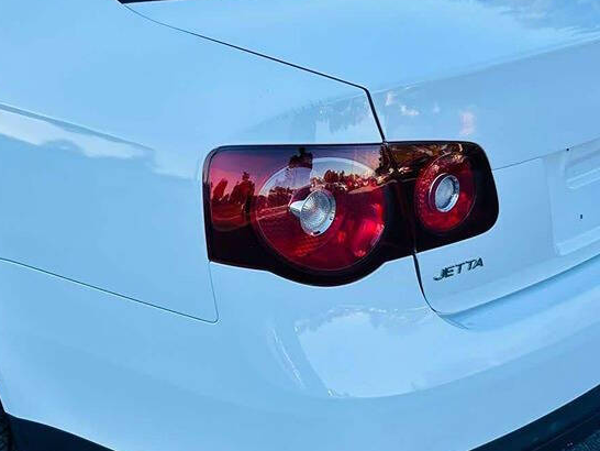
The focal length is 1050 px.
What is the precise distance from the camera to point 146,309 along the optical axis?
173 centimetres

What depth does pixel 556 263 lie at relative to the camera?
198cm

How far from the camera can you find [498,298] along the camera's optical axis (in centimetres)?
188

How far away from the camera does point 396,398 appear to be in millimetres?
1671

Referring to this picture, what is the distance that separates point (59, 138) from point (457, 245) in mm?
699

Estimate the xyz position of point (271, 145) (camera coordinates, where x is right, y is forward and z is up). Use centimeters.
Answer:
(-4, 162, 12)

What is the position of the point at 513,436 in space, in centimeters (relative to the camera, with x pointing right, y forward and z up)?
(36, 187, -36)

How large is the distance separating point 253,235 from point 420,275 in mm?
292

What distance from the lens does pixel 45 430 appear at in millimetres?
1960

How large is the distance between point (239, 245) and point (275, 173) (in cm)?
13

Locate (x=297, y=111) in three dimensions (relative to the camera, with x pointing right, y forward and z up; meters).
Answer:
(-0.01, 1.62, 0.17)

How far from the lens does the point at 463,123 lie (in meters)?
1.74

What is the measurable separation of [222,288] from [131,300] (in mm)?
185

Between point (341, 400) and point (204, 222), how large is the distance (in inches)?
13.5

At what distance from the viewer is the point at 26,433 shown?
6.57 feet

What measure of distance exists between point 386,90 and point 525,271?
464mm

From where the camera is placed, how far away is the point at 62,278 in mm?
1821

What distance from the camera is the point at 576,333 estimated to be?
1.94m
